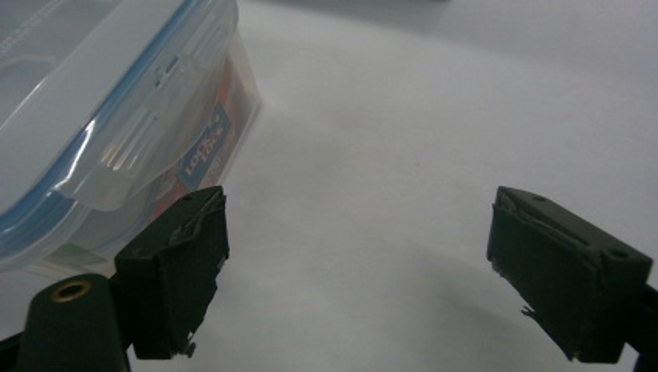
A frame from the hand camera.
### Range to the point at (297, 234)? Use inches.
About 5.7 in from the camera.

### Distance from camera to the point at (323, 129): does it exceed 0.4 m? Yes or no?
no

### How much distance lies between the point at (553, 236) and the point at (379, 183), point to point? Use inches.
approx 3.3 in

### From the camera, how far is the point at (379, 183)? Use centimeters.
That's 15.2 cm.

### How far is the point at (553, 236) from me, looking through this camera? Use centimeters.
Depth: 7.3 cm.

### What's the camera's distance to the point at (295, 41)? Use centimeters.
Close to 20.5 cm.

